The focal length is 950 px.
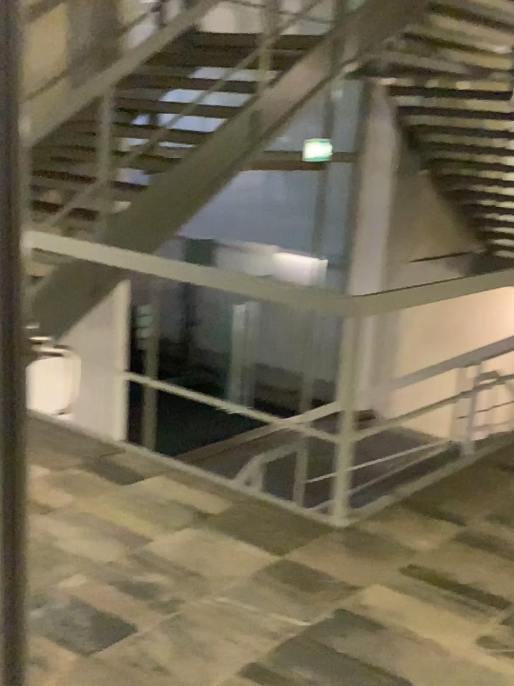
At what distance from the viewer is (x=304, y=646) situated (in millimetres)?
2772

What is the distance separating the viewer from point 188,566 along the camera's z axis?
10.6 ft

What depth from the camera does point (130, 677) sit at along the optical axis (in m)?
2.55

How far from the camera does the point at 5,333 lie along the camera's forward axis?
1.47 metres

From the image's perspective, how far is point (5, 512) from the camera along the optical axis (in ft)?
5.22

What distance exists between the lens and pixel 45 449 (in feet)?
13.6

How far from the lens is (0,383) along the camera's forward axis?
1495 mm

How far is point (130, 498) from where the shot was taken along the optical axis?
12.2 feet

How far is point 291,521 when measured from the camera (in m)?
3.68
